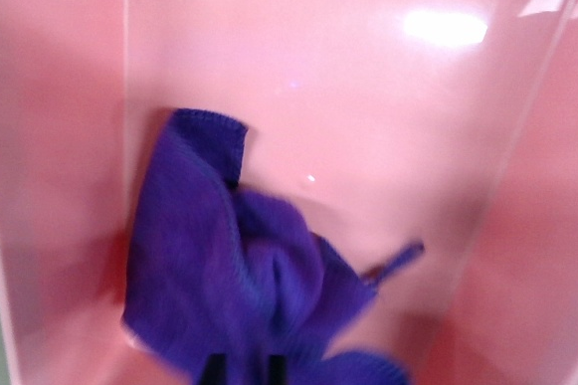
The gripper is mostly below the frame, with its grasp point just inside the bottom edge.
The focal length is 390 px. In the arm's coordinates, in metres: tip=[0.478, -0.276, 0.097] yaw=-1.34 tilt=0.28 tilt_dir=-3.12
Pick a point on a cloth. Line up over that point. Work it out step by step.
Cloth: pixel (223, 267)
Going straight down, the gripper lands at: (249, 378)
Error right in the picture ≈ -0.015 m
Error up in the picture ≈ 0.037 m
Picture right, in the arm's axes = (cos(yaw), sin(yaw)) = (cos(-1.34), sin(-1.34)) = (0.229, -0.973)
Picture up, in the arm's axes = (-sin(yaw), cos(yaw)) = (0.973, 0.229)
Move = error right * picture right + error up * picture up = -0.015 * (0.229, -0.973) + 0.037 * (0.973, 0.229) = (0.033, 0.023) m
Goal = tip + move = (0.478, -0.276) + (0.033, 0.023) = (0.511, -0.253) m
Length of the move = sqrt(0.033^2 + 0.023^2) = 0.040 m
Lined up already (within 0.02 m)? 0.040 >= 0.02, so no
